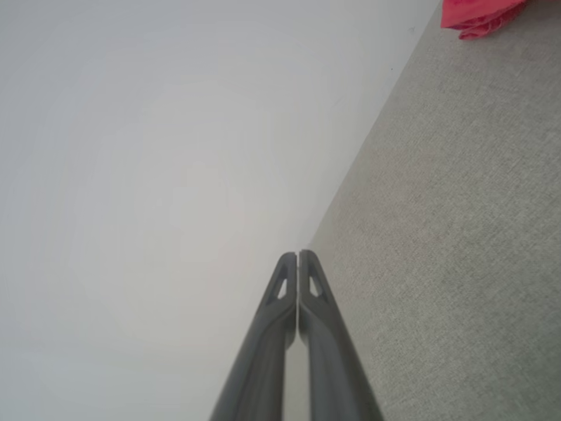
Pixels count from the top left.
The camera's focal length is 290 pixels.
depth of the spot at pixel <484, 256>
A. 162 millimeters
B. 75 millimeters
A
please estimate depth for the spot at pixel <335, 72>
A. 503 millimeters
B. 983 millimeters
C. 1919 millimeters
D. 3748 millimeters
A
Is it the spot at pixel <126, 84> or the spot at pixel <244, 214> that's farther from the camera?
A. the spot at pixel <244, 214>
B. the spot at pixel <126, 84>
A
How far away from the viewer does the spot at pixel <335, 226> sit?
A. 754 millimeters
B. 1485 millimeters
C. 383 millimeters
C
